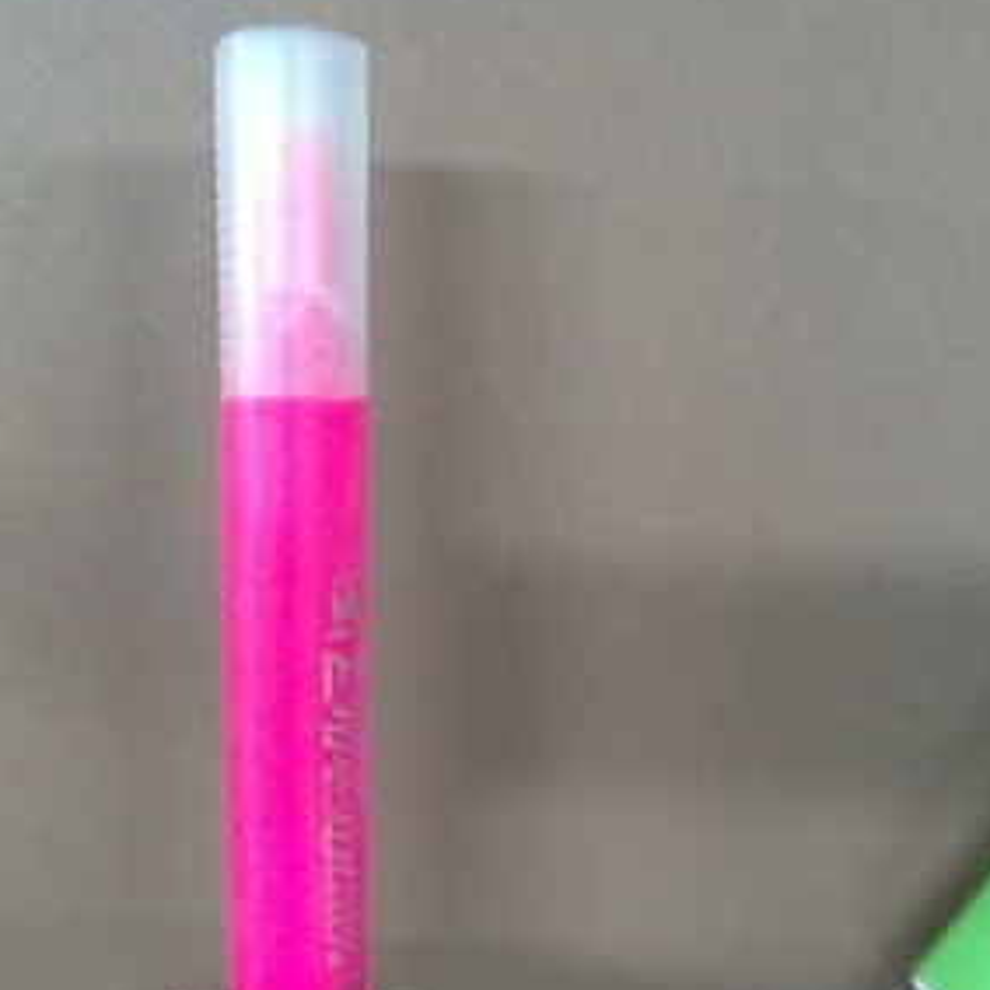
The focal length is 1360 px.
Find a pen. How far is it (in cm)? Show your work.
Pixel: (302, 627)
Opposite edges: (220, 651), (367, 649)
Size in the image = √((367 - 220)² + (651 - 649)²) = 147 px
Real size ≈ 1.6 cm
Distance = focal length × real size / size in the image = 1360 × 1.6 / 147 = 14.8 cm
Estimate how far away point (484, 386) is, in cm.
17.3
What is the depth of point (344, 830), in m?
0.145
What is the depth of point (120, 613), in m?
0.181
